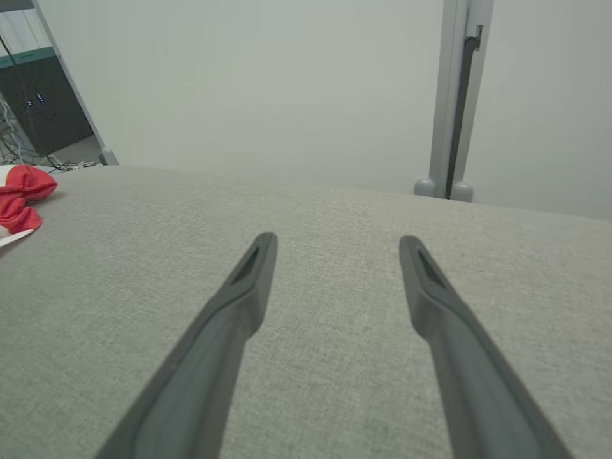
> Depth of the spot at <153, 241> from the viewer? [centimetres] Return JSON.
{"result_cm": 30.7}
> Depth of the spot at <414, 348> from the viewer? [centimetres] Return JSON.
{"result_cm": 17.4}
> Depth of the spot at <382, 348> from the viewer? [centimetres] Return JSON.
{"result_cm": 17.7}
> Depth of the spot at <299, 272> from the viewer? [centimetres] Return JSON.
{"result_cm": 24.1}
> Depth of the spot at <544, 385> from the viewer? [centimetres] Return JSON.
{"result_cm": 14.5}
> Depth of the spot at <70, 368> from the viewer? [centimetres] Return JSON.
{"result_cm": 20.3}
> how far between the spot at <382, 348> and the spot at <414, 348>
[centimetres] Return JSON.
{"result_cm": 1.8}
